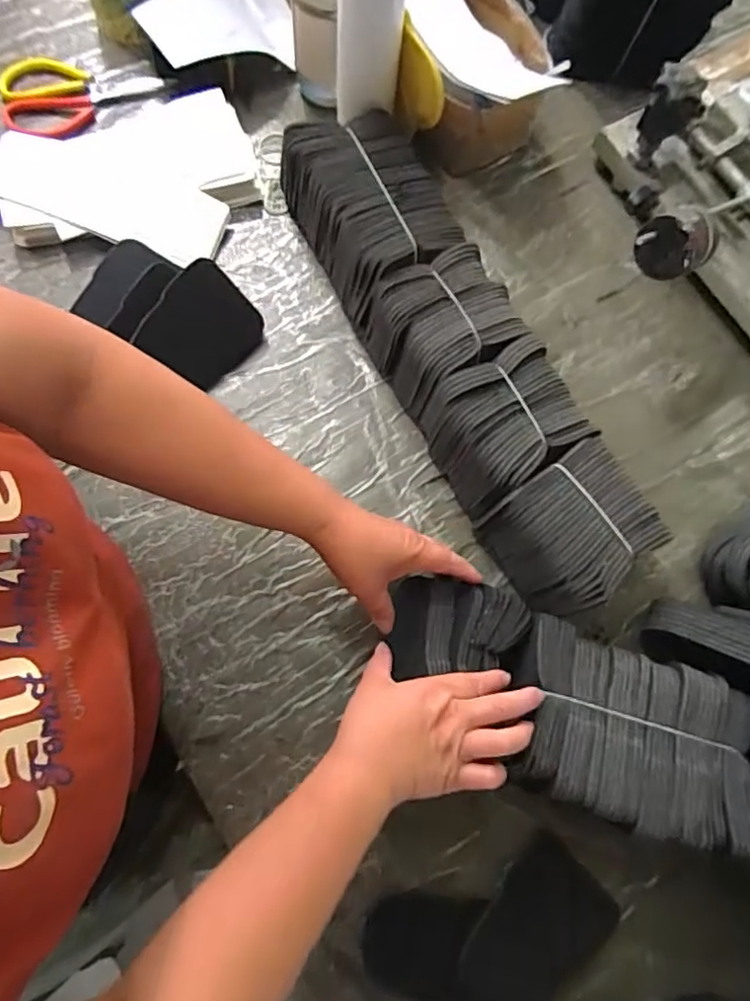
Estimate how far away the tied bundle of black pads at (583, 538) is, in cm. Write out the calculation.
Endpoints: (512, 586), (637, 488)
Physical size ~ 14.9 cm
Size in pixels = sqrt((637 - 512)**2 + (586 - 488)**2) = 159 px
Focal length ~ 610 px
Depth = focal length * physical size / size in pixels = 610 * 14.9 / 159 = 57.2 cm
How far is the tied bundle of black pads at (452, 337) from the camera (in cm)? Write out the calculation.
Endpoints: (381, 376), (505, 288)
Physical size ~ 15.4 cm
Size in pixels = sqrt((505 - 381)**2 + (376 - 288)**2) = 152 px
Depth = focal length * physical size / size in pixels = 610 * 15.4 / 152 = 61.8 cm
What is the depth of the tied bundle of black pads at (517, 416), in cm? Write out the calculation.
Endpoints: (437, 468), (567, 387)
Physical size ~ 14.8 cm
Size in pixels = sqrt((567 - 437)**2 + (468 - 387)**2) = 153 px
Depth = focal length * physical size / size in pixels = 610 * 14.8 / 153 = 59.0 cm
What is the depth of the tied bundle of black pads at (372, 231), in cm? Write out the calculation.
Endpoints: (290, 126), (379, 282)
Physical size ~ 19.0 cm
Size in pixels = sqrt((379 - 290)**2 + (282 - 126)**2) = 180 px
Depth = focal length * physical size / size in pixels = 610 * 19.0 / 180 = 64.4 cm
